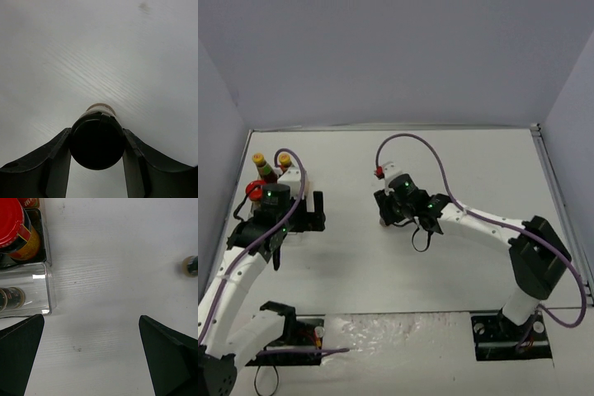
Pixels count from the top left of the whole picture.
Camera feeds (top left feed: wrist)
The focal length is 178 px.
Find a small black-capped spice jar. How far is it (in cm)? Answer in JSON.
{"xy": [97, 140], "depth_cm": 12.0}
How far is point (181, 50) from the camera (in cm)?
24.3
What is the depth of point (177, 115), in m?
0.242
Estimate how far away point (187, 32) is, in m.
0.243
